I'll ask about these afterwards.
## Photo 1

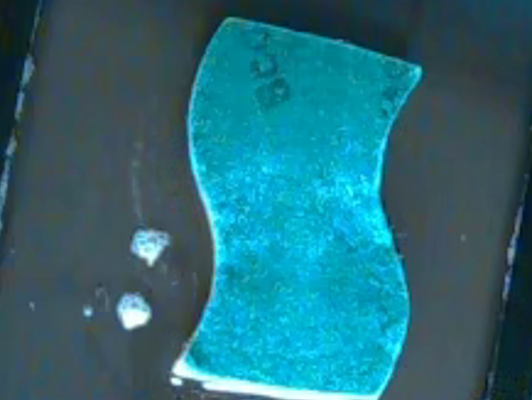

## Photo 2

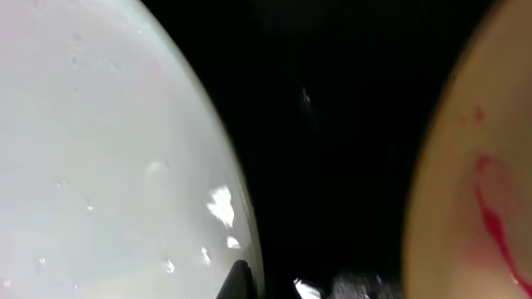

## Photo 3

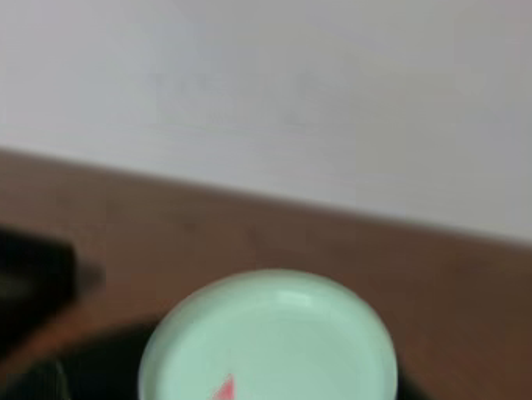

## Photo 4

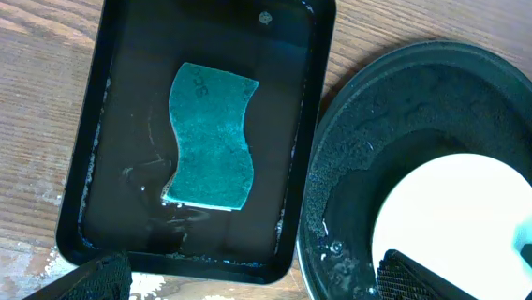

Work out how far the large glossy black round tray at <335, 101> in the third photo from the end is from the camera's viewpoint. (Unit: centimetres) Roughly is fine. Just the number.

9

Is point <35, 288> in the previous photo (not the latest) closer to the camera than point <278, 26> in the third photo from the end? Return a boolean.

False

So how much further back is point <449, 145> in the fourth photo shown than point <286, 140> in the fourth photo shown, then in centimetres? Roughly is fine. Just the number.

5

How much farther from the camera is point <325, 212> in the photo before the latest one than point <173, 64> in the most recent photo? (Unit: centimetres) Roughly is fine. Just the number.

37

